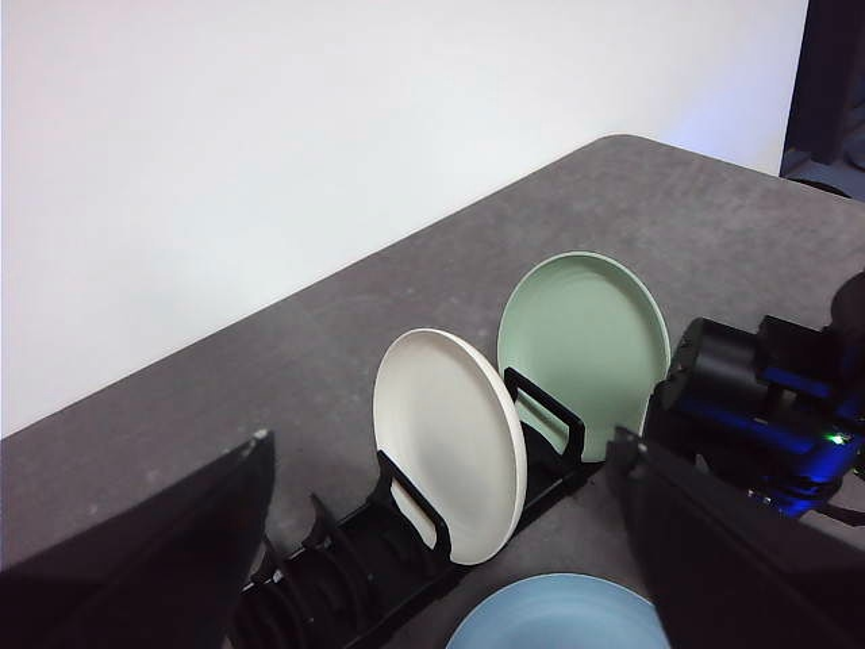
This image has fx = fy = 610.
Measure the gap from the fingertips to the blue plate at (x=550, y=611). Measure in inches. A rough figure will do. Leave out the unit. 16
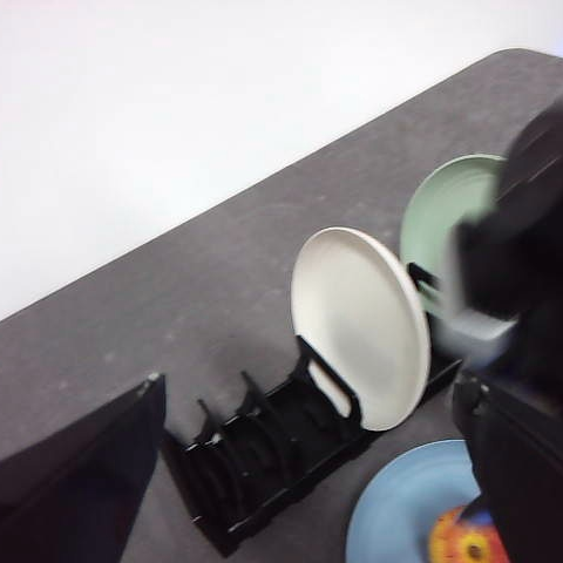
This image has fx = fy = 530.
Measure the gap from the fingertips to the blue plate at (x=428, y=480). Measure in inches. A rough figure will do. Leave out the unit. 16
